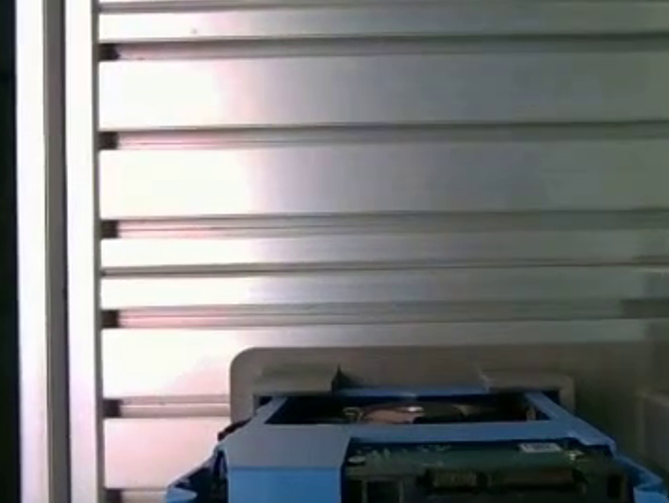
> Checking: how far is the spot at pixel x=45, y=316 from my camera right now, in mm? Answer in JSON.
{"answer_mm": 337}
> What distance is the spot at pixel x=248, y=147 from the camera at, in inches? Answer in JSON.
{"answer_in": 13.1}
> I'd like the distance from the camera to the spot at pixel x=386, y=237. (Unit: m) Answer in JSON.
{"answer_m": 0.328}
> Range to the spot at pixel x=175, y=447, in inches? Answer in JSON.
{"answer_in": 13.1}
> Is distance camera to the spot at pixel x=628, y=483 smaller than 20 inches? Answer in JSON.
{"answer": true}
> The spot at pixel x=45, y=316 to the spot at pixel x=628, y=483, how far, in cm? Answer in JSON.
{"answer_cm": 26.0}
